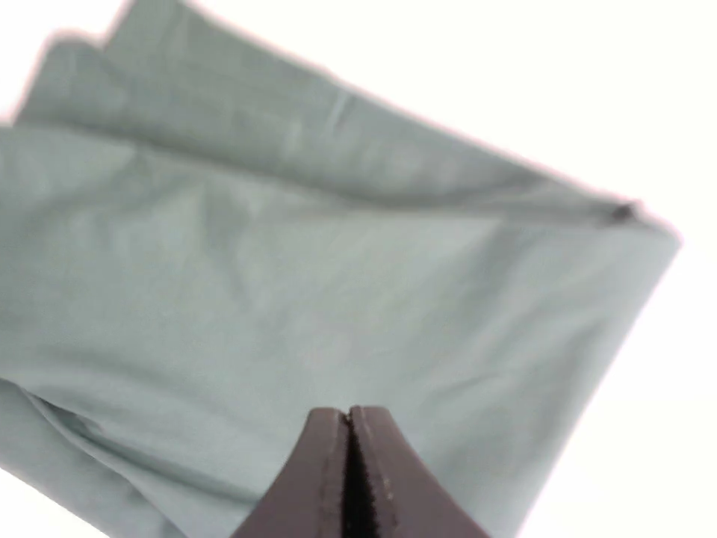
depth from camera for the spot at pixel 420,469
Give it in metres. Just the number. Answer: 0.091
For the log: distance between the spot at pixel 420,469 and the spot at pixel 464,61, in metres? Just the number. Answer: 0.335
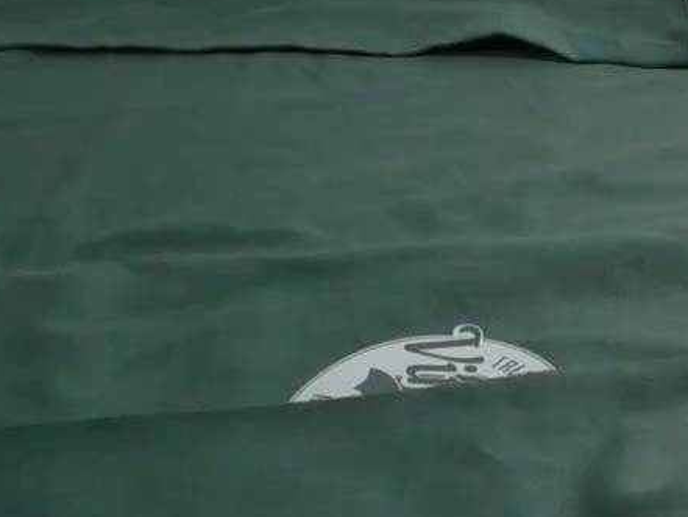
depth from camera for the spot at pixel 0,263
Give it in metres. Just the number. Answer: 0.467
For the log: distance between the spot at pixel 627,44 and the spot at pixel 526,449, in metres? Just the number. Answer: 0.245
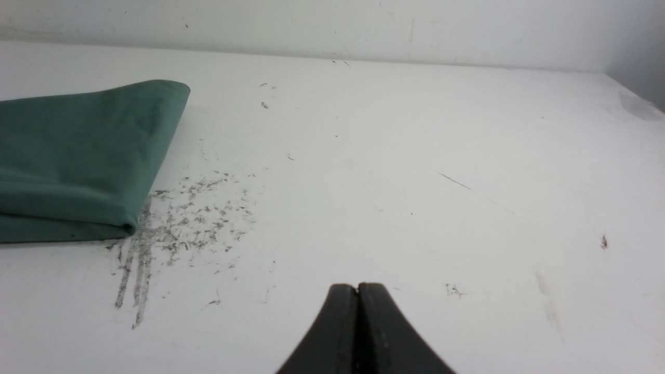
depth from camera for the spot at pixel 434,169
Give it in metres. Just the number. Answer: 0.469
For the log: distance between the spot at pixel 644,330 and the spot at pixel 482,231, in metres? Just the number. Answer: 0.129
